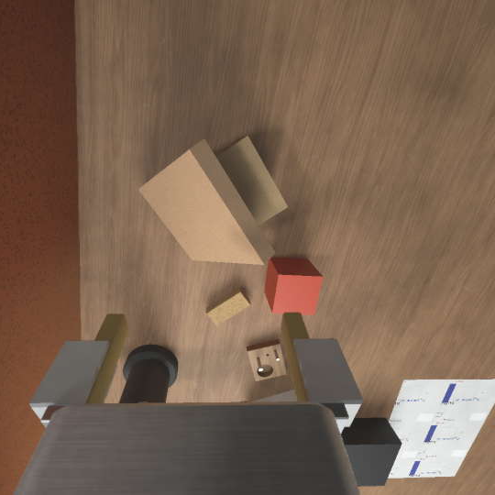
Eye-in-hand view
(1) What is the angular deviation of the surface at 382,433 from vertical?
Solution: 0°
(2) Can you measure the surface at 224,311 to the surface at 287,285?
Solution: 11 centimetres
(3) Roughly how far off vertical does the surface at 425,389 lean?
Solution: 90°
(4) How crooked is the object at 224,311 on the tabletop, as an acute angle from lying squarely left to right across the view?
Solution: 33°
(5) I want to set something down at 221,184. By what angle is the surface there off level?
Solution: 35°
